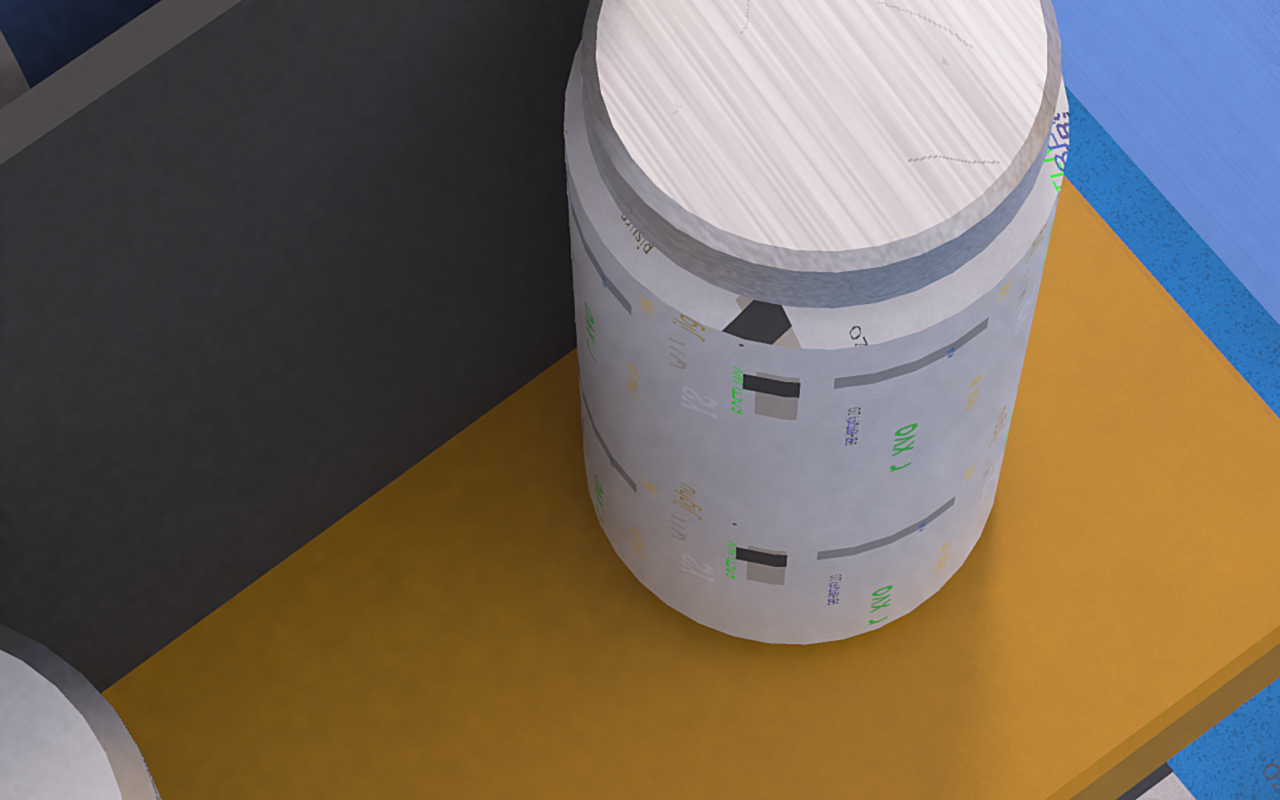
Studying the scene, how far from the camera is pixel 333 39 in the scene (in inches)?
18.69

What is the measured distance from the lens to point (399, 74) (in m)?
0.49

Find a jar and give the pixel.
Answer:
[806, 291]

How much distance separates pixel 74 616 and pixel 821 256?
15.4cm

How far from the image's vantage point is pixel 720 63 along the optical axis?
478 mm

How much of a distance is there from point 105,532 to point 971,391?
0.13 metres

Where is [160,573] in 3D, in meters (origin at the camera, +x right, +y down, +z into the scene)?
(-0.074, 0.027, 0.573)

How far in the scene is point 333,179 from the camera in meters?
0.51

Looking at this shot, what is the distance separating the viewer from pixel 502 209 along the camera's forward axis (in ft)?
1.81

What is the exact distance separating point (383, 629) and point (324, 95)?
0.451 feet

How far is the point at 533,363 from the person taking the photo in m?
0.61

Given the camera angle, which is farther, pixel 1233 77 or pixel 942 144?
pixel 1233 77

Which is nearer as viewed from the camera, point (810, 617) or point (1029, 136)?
point (1029, 136)

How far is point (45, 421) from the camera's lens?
0.51 m

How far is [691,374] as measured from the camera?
1.650 ft

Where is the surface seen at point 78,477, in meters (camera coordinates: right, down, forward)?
(-0.080, 0.011, 0.526)

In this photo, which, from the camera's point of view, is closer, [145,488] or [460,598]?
[145,488]

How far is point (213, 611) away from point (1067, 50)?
3.019ft
